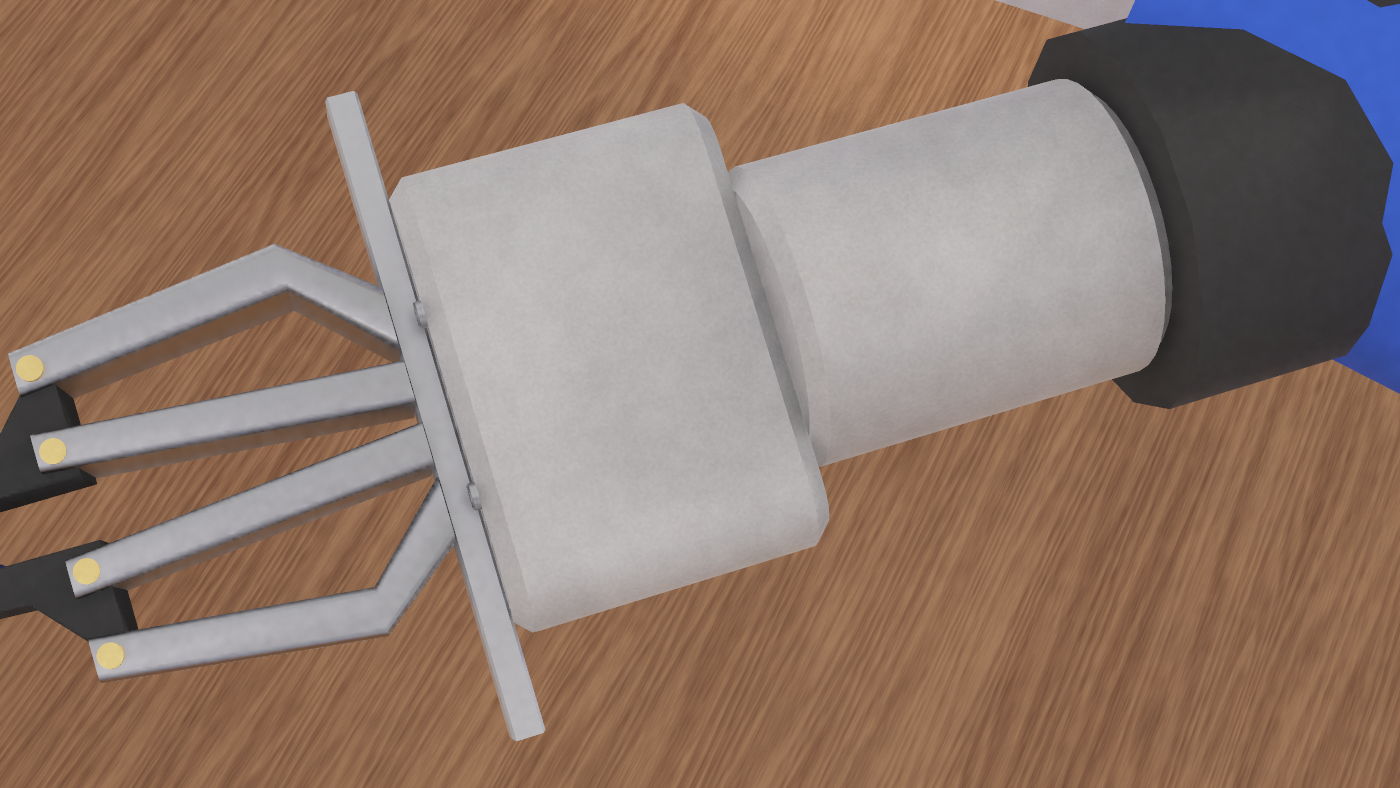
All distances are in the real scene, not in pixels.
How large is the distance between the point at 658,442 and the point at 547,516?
0.078ft

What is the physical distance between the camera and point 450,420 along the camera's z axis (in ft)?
1.237

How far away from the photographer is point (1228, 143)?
0.372 meters

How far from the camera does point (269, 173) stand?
1.454 meters

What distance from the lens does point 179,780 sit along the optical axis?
1209 millimetres

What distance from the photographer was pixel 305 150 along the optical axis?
57.64 inches

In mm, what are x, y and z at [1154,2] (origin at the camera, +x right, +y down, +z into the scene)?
(85, -73, 390)

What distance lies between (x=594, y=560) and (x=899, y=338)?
67 millimetres

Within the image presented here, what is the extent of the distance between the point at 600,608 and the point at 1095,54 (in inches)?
5.42

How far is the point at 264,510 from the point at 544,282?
0.064 m

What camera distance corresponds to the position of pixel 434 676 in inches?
48.86

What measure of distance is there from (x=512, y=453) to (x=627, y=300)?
0.113 ft

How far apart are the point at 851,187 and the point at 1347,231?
0.090 metres

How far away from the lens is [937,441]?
132.1cm

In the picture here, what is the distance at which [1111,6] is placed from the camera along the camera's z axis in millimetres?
614

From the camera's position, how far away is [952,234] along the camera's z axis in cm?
37.1

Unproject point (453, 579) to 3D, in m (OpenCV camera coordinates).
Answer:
(-0.151, 0.113, 1.276)

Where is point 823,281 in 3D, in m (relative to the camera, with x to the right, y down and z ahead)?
(0.022, -0.020, 0.366)
